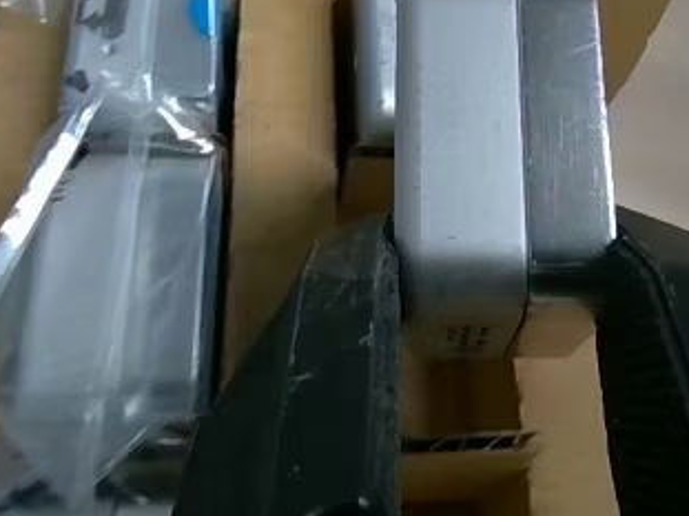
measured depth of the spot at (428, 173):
3.6 in
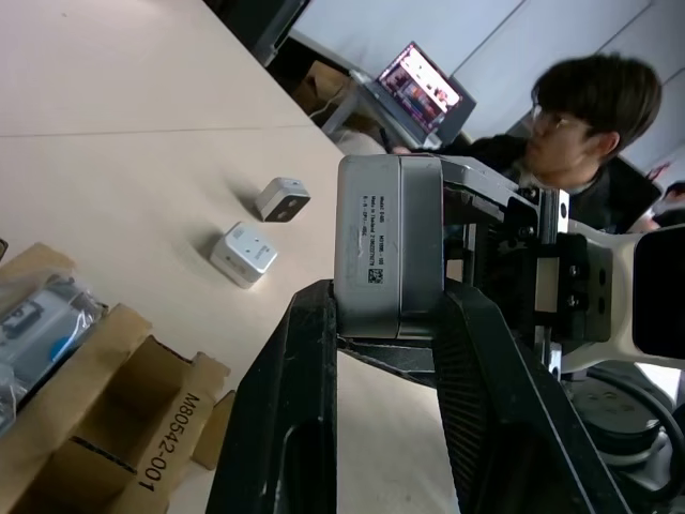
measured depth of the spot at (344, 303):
3.6 in
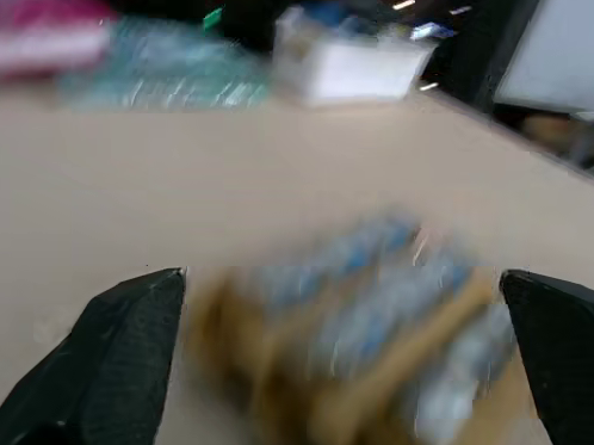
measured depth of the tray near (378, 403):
6.9 in
